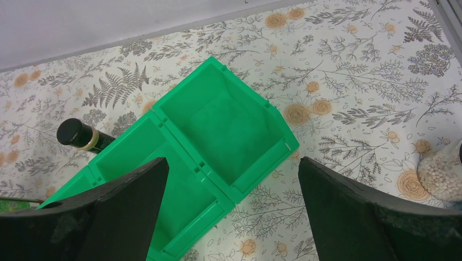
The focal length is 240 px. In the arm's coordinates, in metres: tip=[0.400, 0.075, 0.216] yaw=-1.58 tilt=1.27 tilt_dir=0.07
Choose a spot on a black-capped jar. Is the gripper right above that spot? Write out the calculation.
Black-capped jar: at (77, 135)
Where the gripper would land: (267, 200)
Gap right in the picture ≈ -0.252 m
Gap up in the picture ≈ 0.082 m
Picture right, in the arm's axes = (cos(yaw), sin(yaw)) = (cos(-1.58), sin(-1.58)) = (-0.009, -1.000)
Picture up, in the arm's axes = (-sin(yaw), cos(yaw)) = (1.000, -0.009)
Move = gap right × picture right + gap up × picture up = -0.252 × (-0.009, -1.000) + 0.082 × (1.000, -0.009) = (0.084, 0.251) m
Target = tip + move = (0.400, 0.075) + (0.084, 0.251) = (0.484, 0.326) m
Distance to move = √(0.084² + 0.251²) = 0.265 m
Lined up (within 0.02 m)? 0.265 ≥ 0.02, so no
